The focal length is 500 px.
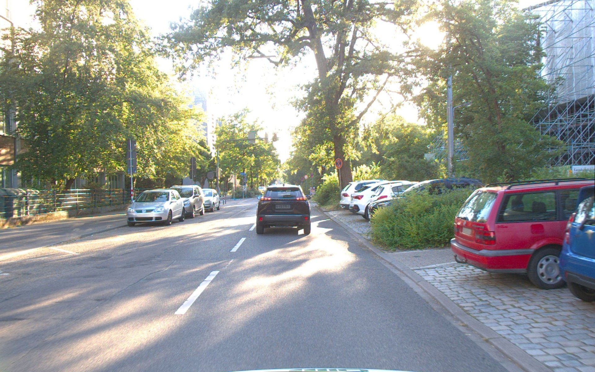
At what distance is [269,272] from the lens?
897 centimetres

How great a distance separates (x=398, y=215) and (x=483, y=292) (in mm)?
6166

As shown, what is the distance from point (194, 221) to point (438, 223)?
13.5 metres

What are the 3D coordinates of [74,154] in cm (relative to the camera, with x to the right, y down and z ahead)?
(-1104, -132, 2424)

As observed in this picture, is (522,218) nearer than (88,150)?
Yes

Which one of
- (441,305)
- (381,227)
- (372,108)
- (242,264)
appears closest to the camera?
(441,305)

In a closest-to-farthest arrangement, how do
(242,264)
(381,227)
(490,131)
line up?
(242,264) < (381,227) < (490,131)

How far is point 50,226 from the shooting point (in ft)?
67.8

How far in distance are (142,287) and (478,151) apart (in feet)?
46.9

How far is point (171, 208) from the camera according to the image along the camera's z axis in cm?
2103

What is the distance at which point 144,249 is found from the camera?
1291 centimetres

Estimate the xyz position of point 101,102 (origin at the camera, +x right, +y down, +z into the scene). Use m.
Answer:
(-9.69, -3.69, 24.14)

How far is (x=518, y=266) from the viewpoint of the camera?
725cm

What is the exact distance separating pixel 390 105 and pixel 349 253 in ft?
57.9

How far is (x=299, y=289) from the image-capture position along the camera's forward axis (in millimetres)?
7488

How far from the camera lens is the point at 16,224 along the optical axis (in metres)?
20.3

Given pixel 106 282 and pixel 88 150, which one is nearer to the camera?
pixel 106 282

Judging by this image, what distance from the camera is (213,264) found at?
9936mm

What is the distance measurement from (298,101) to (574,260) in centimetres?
2532

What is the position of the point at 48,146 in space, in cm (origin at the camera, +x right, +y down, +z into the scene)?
(-1299, -179, 2555)

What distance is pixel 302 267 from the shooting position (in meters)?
9.64

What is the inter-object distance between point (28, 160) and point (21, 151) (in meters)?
3.18
